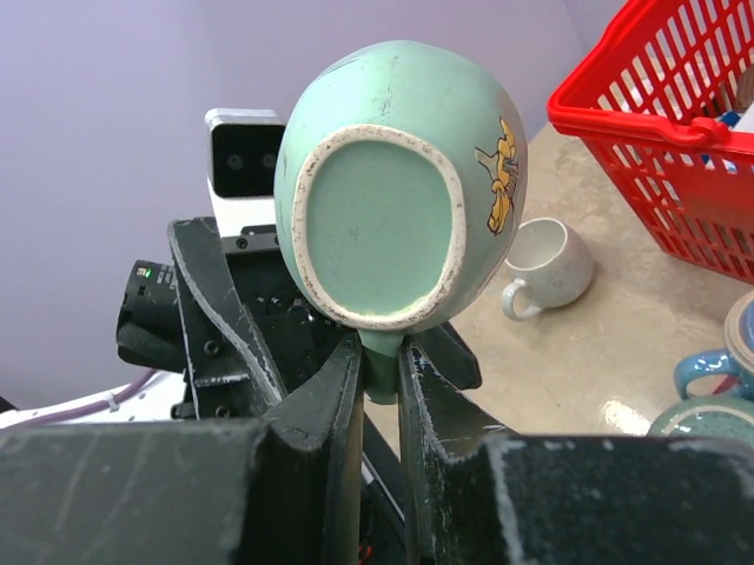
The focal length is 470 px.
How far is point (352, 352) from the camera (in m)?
0.12
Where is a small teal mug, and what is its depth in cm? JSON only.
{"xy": [734, 361], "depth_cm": 32.6}
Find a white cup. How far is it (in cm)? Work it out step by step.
Pixel: (548, 261)
Opposite edges: (547, 218), (547, 307)
Span in pixels = 307 − 218 = 89 px
Actual span ≈ 10.5 cm
Depth = focal length × actual span / span in pixels = 470 × 10.5 / 89 = 55.4 cm
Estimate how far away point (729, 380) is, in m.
0.40
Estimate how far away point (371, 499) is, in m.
0.57
